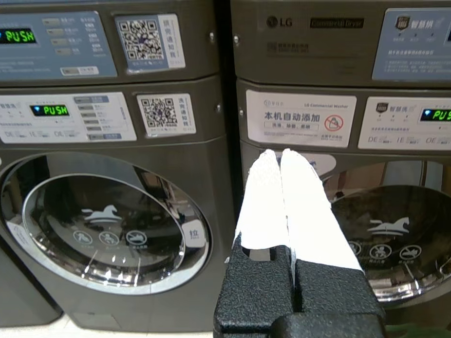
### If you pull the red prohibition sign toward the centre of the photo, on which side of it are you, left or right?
Left

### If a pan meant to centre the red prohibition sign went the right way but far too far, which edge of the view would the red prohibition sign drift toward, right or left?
Left

